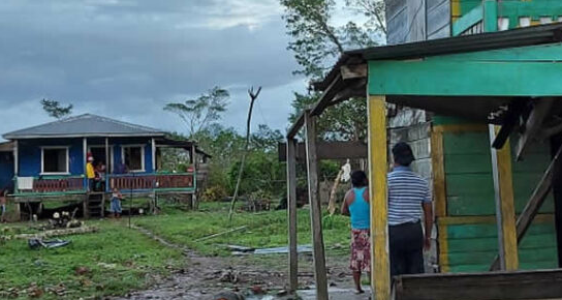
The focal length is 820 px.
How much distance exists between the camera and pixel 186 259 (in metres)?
15.9

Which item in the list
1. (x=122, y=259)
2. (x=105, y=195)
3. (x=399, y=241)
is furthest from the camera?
(x=105, y=195)

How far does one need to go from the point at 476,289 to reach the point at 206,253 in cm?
1081

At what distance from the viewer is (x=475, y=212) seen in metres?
9.56

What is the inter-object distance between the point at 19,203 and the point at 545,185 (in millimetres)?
25611

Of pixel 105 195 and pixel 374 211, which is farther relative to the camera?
pixel 105 195

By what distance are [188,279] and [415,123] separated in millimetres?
4665

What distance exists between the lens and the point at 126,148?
3422cm

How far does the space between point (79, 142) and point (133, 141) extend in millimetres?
2141

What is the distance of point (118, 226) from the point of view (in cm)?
2556

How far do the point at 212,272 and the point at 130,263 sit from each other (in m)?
2.18

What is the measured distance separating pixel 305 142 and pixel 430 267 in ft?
7.43

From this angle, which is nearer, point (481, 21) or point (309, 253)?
point (481, 21)

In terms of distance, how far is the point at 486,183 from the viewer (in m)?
9.58

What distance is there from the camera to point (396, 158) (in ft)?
24.7

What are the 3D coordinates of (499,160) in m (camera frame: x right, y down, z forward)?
(2.15, 0.11, 7.94)

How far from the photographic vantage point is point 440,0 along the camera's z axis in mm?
10295

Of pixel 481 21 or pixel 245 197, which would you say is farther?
pixel 245 197

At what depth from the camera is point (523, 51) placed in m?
5.79

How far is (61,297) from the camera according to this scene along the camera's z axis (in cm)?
1126

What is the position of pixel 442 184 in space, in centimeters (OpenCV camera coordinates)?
(190, 41, 954)

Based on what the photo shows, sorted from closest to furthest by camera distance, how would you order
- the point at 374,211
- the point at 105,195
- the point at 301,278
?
the point at 374,211 → the point at 301,278 → the point at 105,195

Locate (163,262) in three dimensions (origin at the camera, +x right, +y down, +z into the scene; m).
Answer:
(-2.14, 2.05, 15.30)
